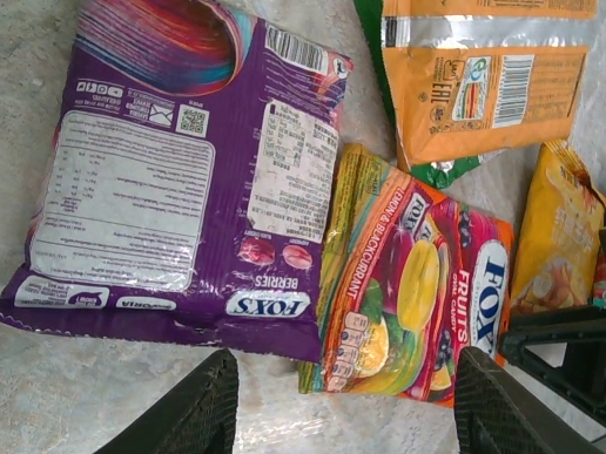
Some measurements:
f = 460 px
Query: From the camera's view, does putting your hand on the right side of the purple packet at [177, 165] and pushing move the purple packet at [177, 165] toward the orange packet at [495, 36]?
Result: no
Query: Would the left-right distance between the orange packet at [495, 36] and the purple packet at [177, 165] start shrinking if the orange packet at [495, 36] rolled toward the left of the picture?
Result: yes
